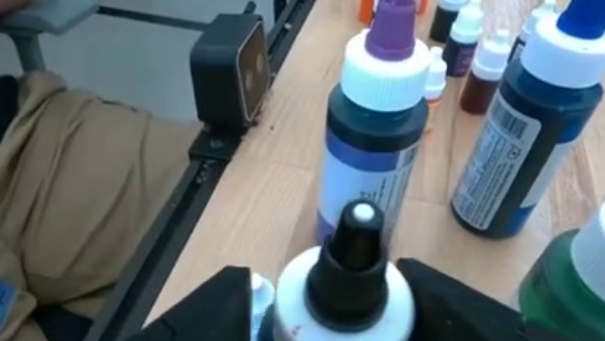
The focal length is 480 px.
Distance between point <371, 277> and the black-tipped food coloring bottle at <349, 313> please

Roughly 9 mm.

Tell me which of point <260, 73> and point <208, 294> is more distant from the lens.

The more distant is point <260, 73>.

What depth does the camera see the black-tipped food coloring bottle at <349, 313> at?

I'd estimate 86 mm.

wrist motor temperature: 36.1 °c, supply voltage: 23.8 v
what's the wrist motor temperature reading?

the wrist motor temperature is 36.1 °c.

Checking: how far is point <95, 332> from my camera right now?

179 mm from the camera.

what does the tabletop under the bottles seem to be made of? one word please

wood

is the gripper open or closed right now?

it's open, with its fingers on either side of a bottle.

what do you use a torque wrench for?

tightening bolts to a set torque

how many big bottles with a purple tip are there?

there's one big bottle with a purple tip.

